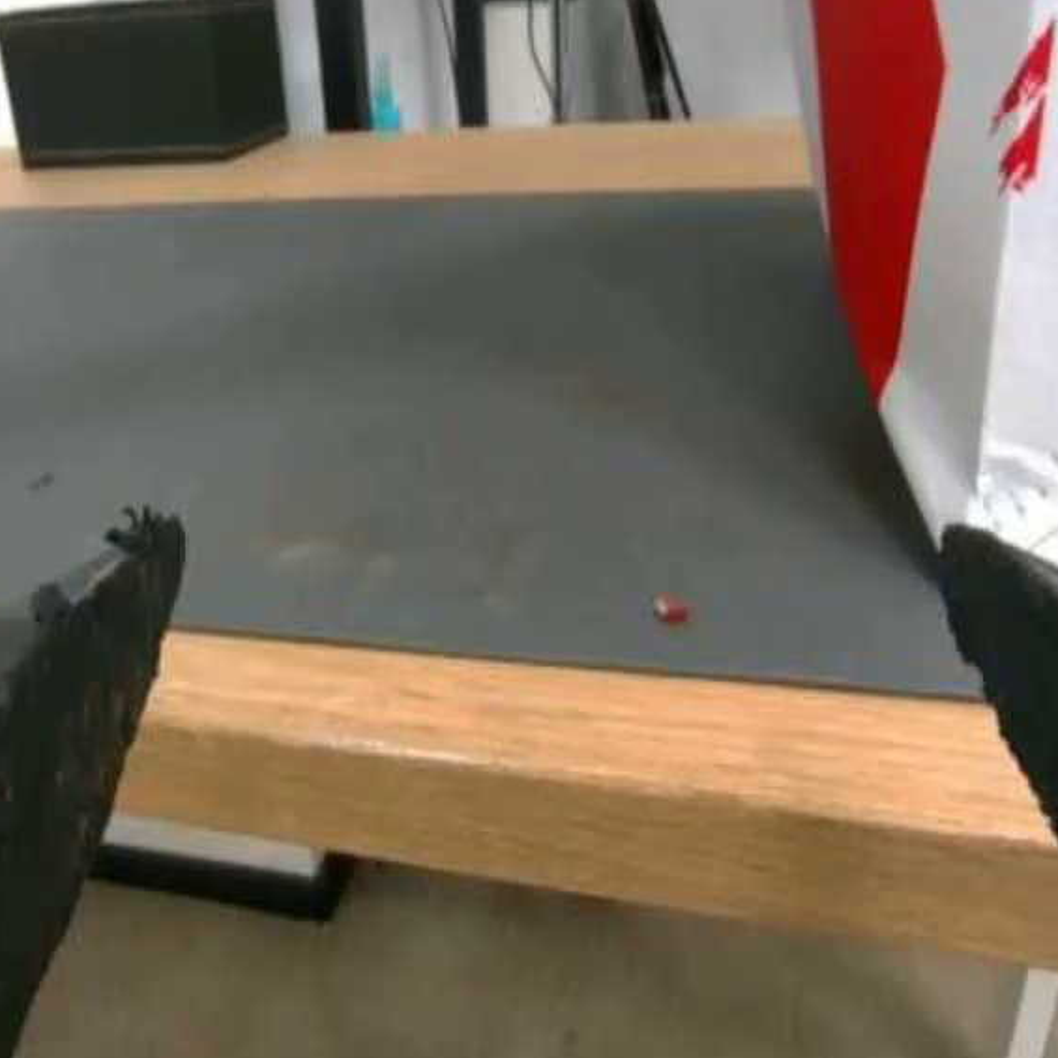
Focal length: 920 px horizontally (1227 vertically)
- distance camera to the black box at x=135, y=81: 75.1 cm
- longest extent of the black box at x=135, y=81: 22.6 cm
